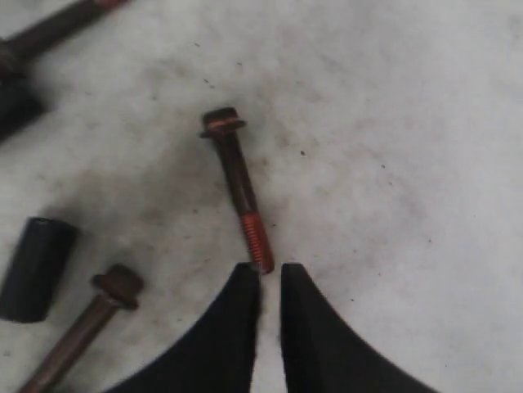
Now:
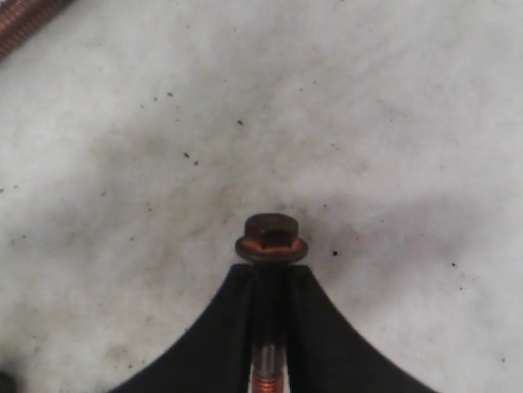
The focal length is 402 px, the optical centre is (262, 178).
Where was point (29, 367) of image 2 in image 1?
[88, 223]
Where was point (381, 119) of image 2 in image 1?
[327, 68]
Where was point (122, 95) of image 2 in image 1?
[165, 39]
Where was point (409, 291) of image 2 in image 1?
[357, 189]
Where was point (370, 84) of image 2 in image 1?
[318, 47]
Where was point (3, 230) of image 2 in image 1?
[82, 119]
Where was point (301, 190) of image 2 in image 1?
[278, 110]
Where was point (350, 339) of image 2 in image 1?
on the gripper
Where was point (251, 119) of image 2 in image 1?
[245, 62]
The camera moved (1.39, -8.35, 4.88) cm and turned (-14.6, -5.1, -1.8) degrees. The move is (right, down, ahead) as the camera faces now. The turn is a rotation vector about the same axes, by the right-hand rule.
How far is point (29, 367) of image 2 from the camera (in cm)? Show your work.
In image 1: (88, 223)
Lens distortion: small
With the camera's turn undone = (88, 223) rotated by (14.6, 5.1, 1.8) degrees = (129, 115)
Shift in y = 115 - 367 = -252 px
Pixels from centre = 115 - 178 = -63 px
Depth = (focal length × move down - pixels from centre × move ahead) / shift = (402 × (-8.35) - (-63) × 4.88) / (-252) = (-3356.7 - (-307.44)) / (-252) = -3049.26 / (-252) = 12.1 cm
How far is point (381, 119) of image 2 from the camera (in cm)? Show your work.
In image 1: (327, 68)
Lens distortion: small
With the camera's turn undone = (327, 68) rotated by (14.6, 5.1, 1.8) degrees = (380, -54)
Shift in y = -54 - 119 = -173 px
Pixels from centre = -54 - 178 = -232 px
Depth = (focal length × move down - pixels from centre × move ahead) / shift = (402 × (-8.35) - (-232) × 4.88) / (-173) = (-3356.7 - (-1132.16)) / (-173) = -2224.54 / (-173) = 12.9 cm
